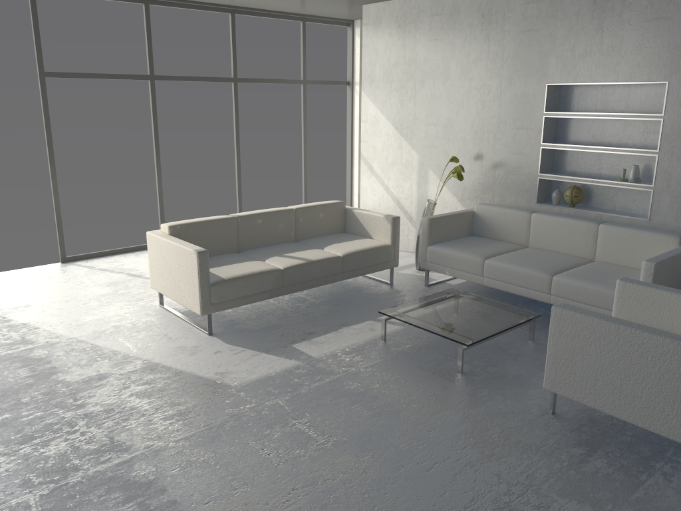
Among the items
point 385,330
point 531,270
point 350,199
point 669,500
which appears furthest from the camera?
point 350,199

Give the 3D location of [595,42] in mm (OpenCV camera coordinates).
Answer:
(1918, -1598, 4436)

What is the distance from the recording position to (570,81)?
463 cm

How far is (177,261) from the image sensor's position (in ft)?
13.2

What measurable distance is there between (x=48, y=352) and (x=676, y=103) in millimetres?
4490

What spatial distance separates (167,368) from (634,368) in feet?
8.11

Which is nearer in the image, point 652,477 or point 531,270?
point 652,477

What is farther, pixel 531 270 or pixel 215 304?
pixel 531 270

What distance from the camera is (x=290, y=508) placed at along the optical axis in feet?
7.52

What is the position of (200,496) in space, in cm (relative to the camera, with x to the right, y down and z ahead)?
(-56, 96, 236)

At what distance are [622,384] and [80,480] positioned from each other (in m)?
2.36

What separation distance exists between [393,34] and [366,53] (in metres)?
0.42

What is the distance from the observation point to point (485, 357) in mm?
3649

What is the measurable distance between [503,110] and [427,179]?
107 centimetres

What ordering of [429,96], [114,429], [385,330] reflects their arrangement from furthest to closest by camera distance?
[429,96] > [385,330] > [114,429]

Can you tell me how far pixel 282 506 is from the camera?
90.6 inches

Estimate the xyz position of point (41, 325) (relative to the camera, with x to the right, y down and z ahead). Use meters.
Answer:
(-2.09, 0.49, 4.12)

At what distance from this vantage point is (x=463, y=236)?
205 inches

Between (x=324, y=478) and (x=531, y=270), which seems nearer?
(x=324, y=478)

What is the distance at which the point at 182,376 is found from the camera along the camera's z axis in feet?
11.1

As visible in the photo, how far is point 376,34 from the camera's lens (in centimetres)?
611

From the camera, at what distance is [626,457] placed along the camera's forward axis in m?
2.63

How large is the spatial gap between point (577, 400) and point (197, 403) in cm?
189
